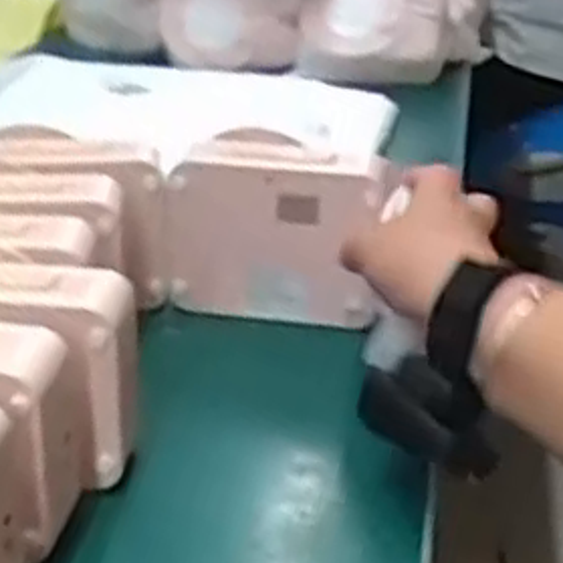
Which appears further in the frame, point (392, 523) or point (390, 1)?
point (390, 1)

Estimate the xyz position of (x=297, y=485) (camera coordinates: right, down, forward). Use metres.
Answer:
(0.008, 0.099, 0.592)

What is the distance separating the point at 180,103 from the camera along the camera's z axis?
1.052 meters

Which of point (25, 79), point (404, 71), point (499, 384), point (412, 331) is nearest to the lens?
point (499, 384)

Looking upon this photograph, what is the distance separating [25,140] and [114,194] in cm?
9.6

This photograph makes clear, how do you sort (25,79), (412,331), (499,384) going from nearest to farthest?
(499,384) → (412,331) → (25,79)

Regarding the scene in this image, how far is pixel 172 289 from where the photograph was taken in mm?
721

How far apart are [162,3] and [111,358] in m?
0.646

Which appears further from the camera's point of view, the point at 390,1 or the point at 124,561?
the point at 390,1

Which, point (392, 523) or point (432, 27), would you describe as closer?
point (392, 523)

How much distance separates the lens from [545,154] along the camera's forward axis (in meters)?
2.103

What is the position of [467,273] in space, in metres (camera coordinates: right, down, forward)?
(0.083, -0.004, 0.542)

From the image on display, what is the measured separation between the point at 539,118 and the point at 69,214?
1507mm

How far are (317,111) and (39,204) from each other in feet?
1.631

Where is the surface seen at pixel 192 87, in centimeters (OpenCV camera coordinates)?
(-7.9, -17.3, 107.5)

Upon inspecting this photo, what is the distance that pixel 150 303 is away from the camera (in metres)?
0.728

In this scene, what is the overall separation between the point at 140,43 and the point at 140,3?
0.166 feet

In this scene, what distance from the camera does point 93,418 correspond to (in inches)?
21.71

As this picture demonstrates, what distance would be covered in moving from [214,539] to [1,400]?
0.122 meters

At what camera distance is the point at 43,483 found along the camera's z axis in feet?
1.702

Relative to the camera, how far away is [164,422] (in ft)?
2.094

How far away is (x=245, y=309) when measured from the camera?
71.7 centimetres

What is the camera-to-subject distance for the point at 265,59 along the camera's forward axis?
3.794 feet
